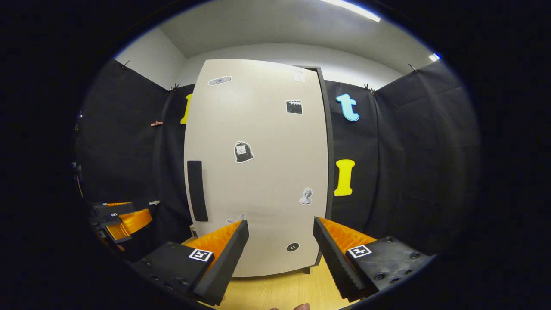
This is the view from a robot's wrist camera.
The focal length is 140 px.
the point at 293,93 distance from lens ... 0.340 meters
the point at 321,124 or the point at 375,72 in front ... the point at 321,124
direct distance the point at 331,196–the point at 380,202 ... 0.902 meters
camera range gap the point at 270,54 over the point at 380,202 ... 0.175 meters
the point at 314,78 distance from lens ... 0.361 meters
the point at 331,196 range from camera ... 0.359 meters
